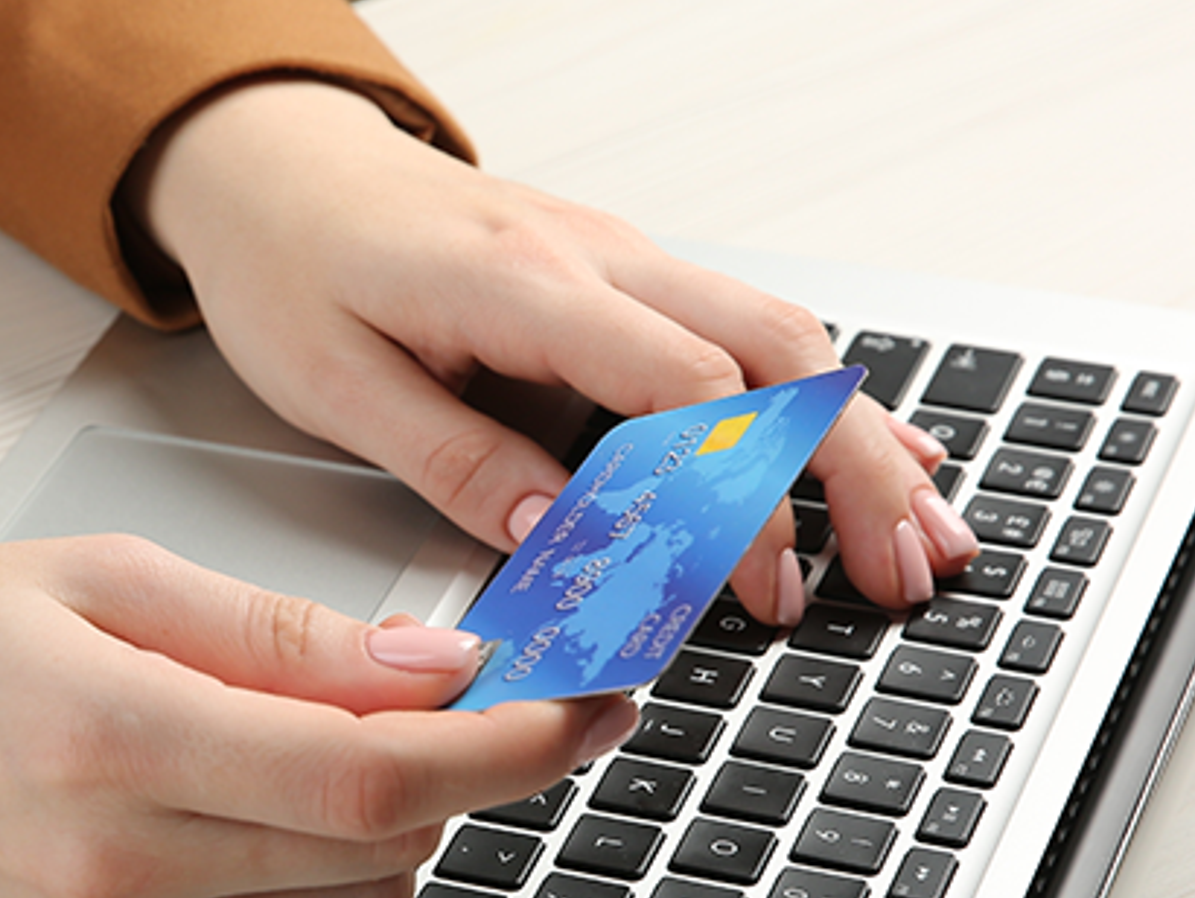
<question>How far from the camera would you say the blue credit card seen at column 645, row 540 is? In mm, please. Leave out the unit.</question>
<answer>521</answer>
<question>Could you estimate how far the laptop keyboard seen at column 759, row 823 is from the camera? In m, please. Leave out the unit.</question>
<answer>0.560</answer>
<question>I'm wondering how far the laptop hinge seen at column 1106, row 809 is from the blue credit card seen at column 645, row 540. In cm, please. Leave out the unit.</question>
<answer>9.8</answer>
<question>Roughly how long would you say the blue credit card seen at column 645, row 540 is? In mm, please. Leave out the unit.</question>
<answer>82</answer>
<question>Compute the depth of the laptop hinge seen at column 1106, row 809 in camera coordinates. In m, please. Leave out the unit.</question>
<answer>0.554</answer>
